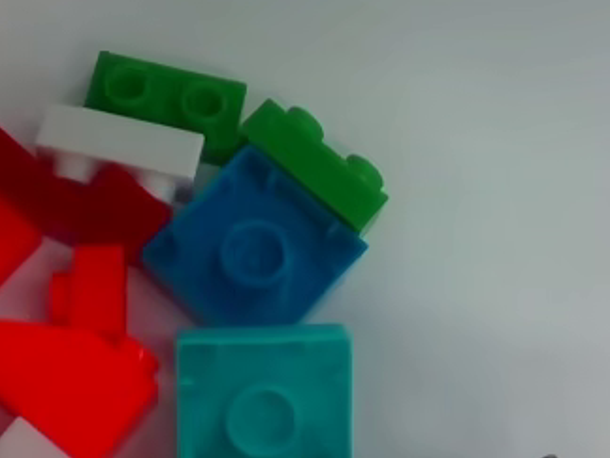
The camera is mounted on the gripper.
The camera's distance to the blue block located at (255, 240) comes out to 22.4 cm.
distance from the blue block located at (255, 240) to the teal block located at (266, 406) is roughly 3.4 cm
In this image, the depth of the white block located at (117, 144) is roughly 22.1 cm.
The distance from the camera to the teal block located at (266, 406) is 20.7 cm.
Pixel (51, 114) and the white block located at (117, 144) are 1.4 cm apart.
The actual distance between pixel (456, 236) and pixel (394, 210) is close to 1.4 cm.
